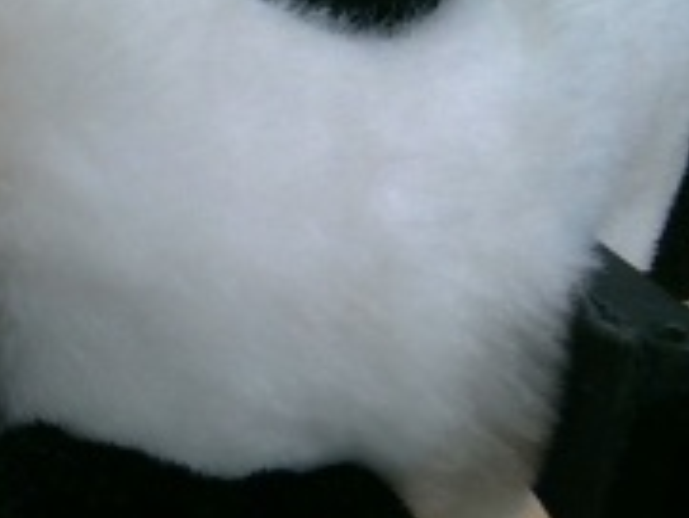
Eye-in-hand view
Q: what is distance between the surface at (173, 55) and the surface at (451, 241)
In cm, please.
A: About 3.6cm.
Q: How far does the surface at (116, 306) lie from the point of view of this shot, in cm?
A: Roughly 8.7cm.
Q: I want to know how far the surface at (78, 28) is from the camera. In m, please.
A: Looks like 0.084m.
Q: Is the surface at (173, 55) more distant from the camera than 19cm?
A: No.
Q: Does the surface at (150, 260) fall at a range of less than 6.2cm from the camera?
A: No.
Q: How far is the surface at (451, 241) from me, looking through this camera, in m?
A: I'd estimate 0.093m.
